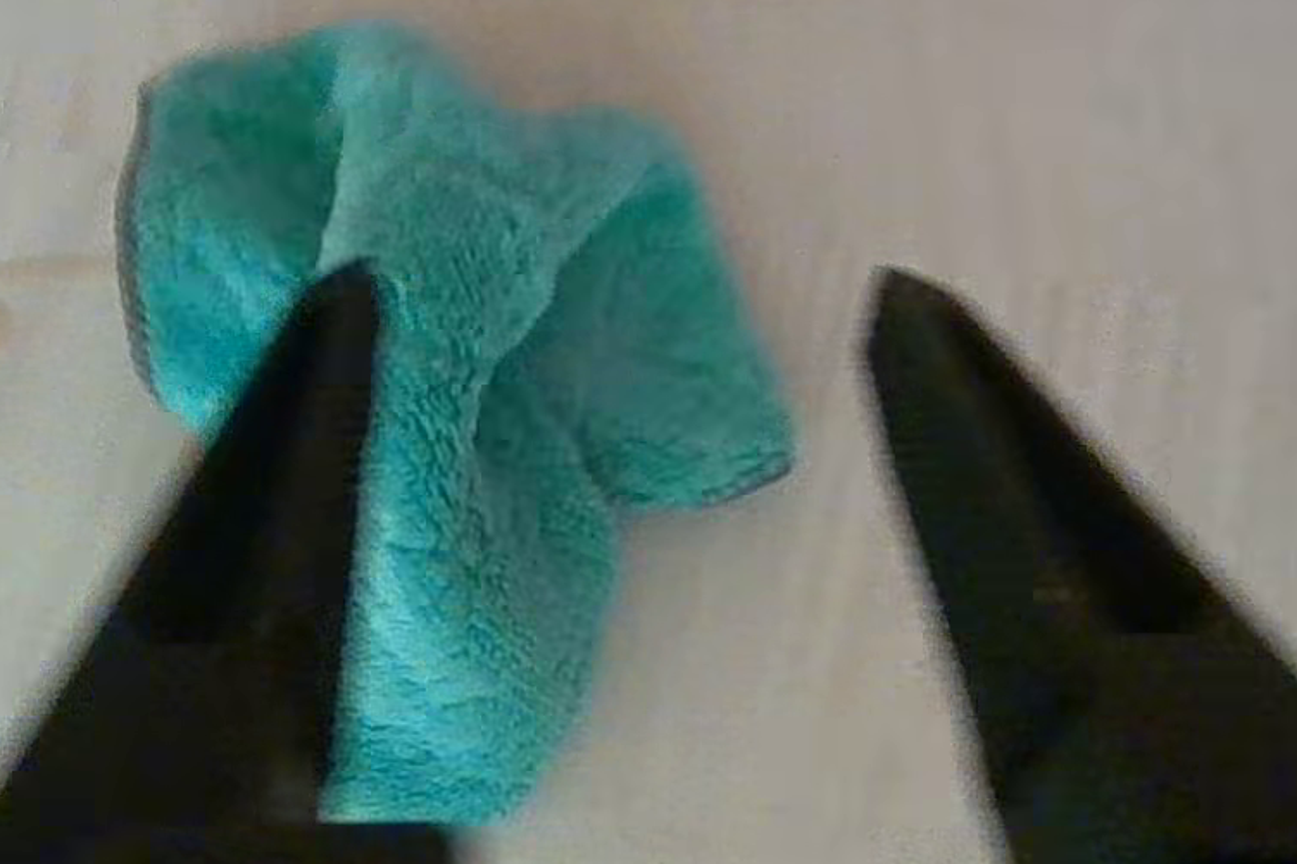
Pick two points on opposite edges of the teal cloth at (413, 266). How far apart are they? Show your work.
True span ≈ 15.7 cm
Opposite edges: (317, 31), (587, 686)
Span in pixels = √((587 - 317)² + (686 - 31)²) = 708 px
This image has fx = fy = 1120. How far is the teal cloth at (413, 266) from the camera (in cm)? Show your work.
Depth = focal length · true span / span in pixels = 1120 · 15.7 / 708 = 24.8 cm
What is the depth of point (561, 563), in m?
0.224
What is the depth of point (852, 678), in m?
0.244
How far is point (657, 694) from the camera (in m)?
0.244
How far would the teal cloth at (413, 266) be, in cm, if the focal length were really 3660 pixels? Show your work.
Depth = focal length · true span / span in pixels = 3660 · 15.7 / 708 = 81.2 cm
